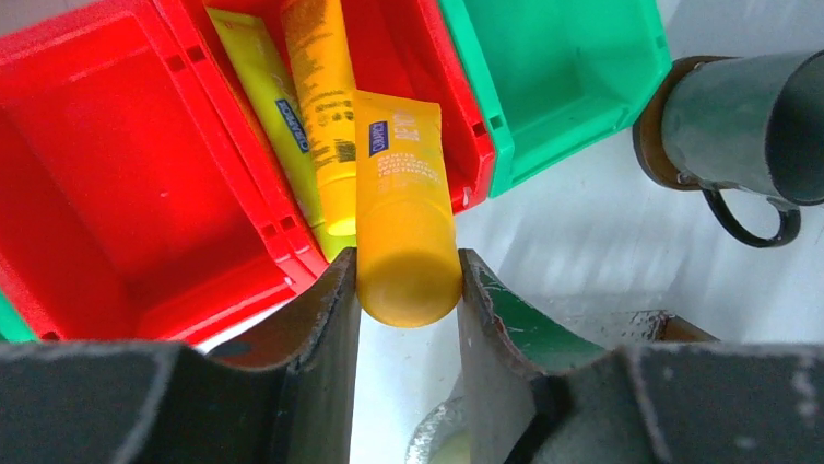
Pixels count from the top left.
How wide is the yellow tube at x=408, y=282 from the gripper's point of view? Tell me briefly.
In reality, the yellow tube at x=408, y=282 is 2.8 centimetres wide.

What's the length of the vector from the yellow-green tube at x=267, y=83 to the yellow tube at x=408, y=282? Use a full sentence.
distance from the yellow-green tube at x=267, y=83 to the yellow tube at x=408, y=282 is roughly 16.9 centimetres

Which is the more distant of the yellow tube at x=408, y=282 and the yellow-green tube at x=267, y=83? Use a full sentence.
Depth comparison of the yellow tube at x=408, y=282 and the yellow-green tube at x=267, y=83: the farther is the yellow-green tube.

